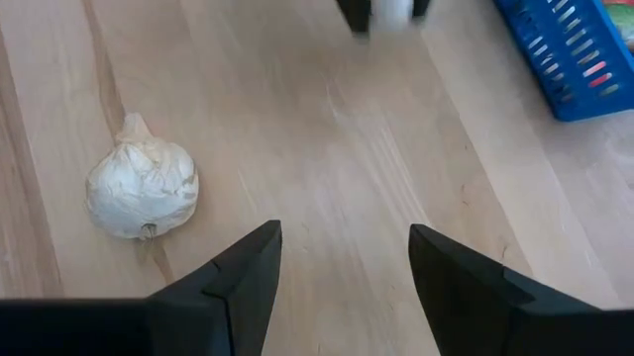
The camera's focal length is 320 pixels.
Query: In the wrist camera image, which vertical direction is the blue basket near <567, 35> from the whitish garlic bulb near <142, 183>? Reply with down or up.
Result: up
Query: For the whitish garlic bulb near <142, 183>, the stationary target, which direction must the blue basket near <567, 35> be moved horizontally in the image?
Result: left
